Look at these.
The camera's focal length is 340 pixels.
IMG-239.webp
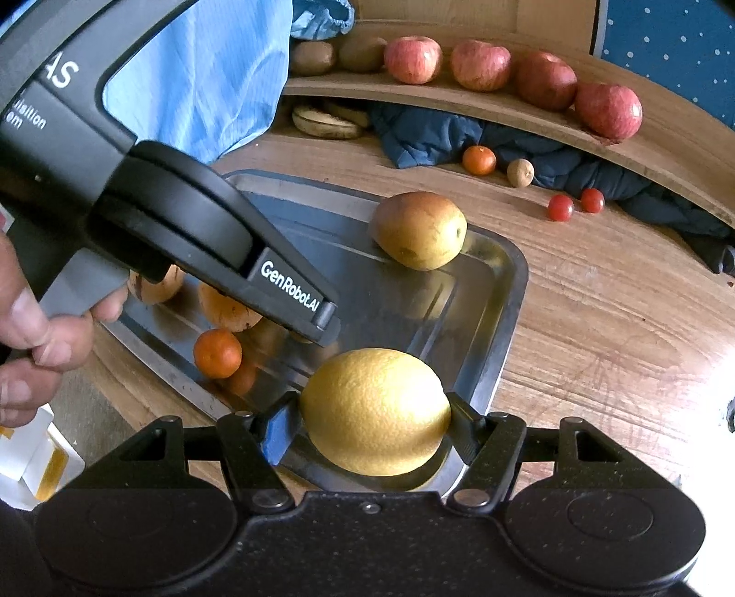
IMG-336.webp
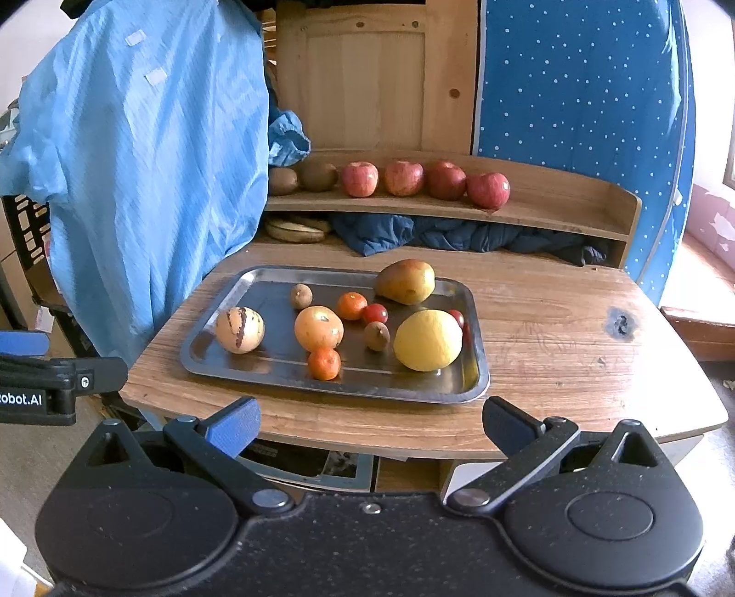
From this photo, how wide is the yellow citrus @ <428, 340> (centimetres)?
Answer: 6.4cm
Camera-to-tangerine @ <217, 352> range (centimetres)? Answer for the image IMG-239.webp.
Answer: 18.4cm
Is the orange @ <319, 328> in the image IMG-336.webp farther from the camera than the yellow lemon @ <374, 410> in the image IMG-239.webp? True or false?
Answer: true
